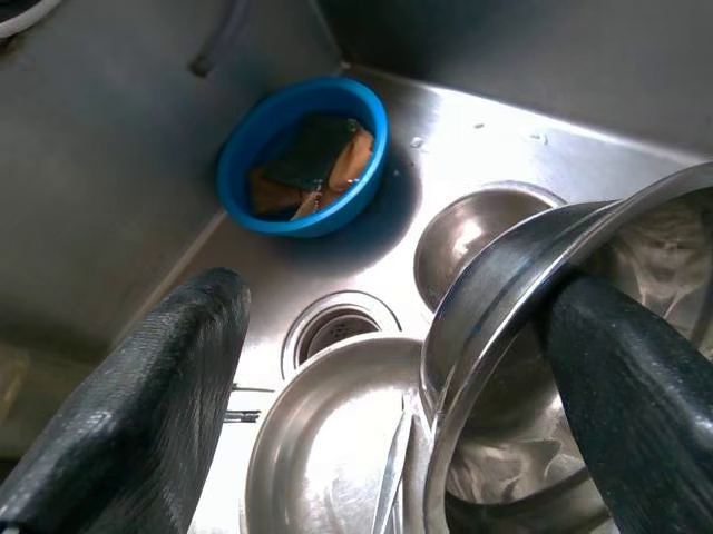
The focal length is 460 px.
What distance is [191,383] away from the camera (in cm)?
6.7

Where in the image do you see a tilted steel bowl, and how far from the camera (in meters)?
(490, 300), 0.095 meters

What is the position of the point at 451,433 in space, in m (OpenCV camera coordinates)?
(0.019, 0.034, 0.089)

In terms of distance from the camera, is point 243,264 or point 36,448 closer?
point 36,448

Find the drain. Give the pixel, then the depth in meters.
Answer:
(333,328), 0.368 meters

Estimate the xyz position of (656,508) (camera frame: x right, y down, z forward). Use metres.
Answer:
(0.043, 0.035, 0.063)

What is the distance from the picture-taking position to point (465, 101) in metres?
0.39

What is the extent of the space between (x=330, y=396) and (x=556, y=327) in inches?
10.34

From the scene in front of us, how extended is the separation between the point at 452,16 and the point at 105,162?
28.9 cm

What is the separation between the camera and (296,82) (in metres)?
0.41

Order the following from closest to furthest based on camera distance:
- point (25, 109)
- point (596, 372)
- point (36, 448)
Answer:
1. point (36, 448)
2. point (596, 372)
3. point (25, 109)

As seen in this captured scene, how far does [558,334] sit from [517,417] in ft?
0.22

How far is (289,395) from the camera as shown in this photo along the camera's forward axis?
31.4 cm

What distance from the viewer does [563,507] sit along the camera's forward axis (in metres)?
0.14

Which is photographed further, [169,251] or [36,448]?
[169,251]

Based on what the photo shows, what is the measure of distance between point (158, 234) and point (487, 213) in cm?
29.3

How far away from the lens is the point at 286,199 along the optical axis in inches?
15.73

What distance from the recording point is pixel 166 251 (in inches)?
16.60

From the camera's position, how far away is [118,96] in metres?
0.33
